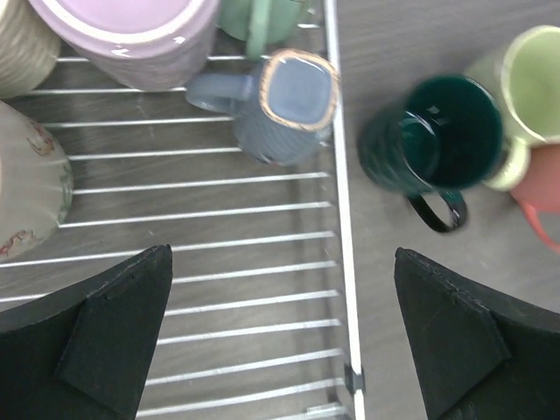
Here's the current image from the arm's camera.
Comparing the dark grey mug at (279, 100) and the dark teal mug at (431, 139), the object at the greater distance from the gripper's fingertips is the dark teal mug.
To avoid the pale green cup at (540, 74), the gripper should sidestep left.
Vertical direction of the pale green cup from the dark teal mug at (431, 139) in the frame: up
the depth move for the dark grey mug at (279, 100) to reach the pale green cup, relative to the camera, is farther
